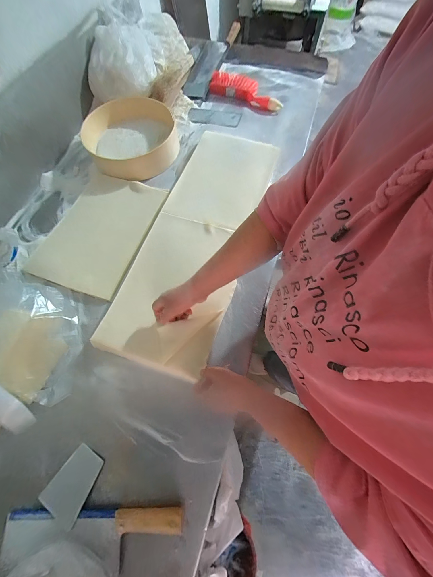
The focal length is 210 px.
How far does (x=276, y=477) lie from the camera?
1063 millimetres

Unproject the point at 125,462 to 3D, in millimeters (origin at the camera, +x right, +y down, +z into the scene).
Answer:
(-176, 337, 412)

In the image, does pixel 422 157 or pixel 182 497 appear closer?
pixel 422 157

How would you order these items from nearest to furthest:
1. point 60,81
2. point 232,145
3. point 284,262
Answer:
point 284,262, point 232,145, point 60,81

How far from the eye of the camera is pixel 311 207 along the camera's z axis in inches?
9.98

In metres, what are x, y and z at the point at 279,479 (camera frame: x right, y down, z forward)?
(0.313, 0.952, 1.062)

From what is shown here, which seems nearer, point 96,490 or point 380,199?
point 380,199

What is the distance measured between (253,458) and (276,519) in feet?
0.81

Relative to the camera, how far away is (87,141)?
791 mm

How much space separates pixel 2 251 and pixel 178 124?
27.70 inches

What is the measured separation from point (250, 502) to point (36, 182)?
5.182 ft

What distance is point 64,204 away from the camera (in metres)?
0.69

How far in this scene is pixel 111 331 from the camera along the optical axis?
1.559 feet

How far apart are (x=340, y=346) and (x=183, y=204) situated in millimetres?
525

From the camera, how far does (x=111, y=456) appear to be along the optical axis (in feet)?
1.37

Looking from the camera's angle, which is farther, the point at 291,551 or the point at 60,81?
the point at 291,551

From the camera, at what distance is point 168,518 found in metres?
0.37

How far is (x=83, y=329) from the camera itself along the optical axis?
1.699 feet

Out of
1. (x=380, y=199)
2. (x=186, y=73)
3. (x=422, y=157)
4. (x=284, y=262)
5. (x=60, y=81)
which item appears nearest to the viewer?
(x=422, y=157)

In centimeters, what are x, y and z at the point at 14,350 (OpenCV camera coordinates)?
(-42.5, 12.9, 44.7)

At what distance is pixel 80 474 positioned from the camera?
41.1 centimetres

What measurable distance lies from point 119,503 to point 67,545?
8.4 cm

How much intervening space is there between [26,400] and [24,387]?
27 millimetres
